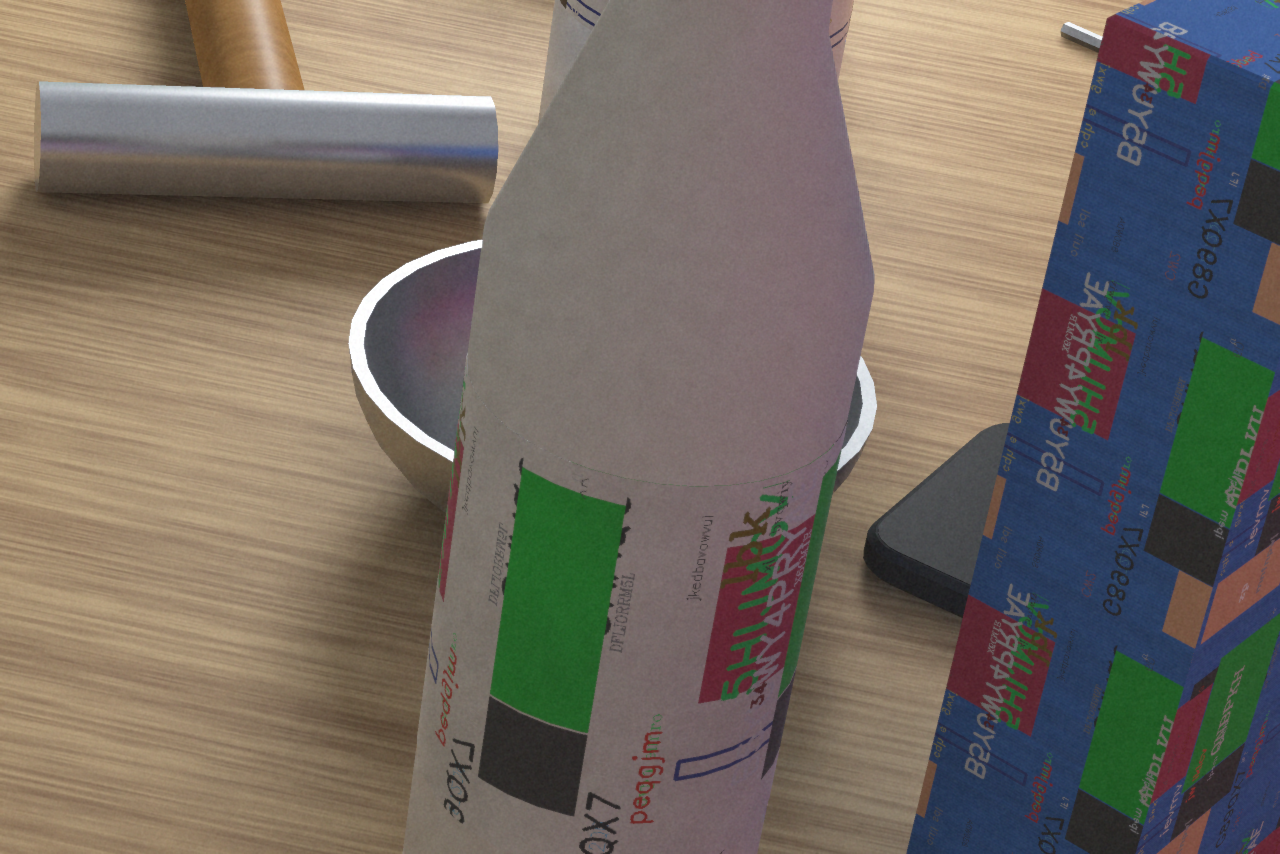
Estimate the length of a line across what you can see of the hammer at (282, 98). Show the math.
Actual span ≈ 11.1 cm
Endpoints: (36, 93), (493, 104)
Span in pixels = √((493 − 36)² + (104 − 93)²) = 457 px
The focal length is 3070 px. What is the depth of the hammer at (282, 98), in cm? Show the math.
Depth = focal length × actual span / span in pixels = 3070 × 11.1 / 457 = 74.6 cm
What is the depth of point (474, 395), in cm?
46.8
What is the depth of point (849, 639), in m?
0.629
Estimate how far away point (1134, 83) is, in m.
0.466
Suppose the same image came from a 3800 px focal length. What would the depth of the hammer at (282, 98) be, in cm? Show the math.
Depth = focal length × actual span / span in pixels = 3800 × 11.1 / 457 = 92.3 cm
